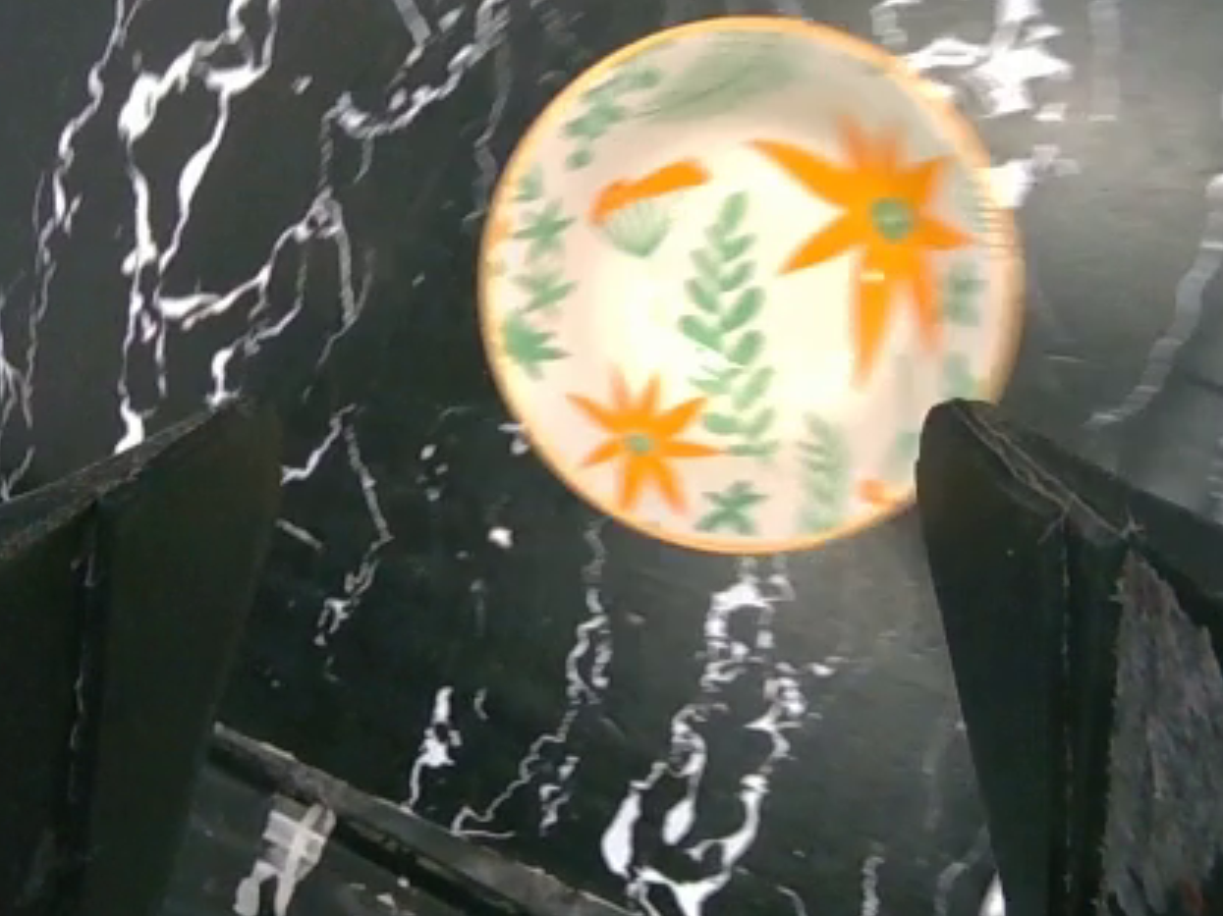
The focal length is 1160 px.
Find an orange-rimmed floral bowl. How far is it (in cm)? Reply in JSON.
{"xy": [750, 263], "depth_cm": 30.6}
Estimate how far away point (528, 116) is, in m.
0.340
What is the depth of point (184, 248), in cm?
36.7
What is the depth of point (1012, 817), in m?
0.115
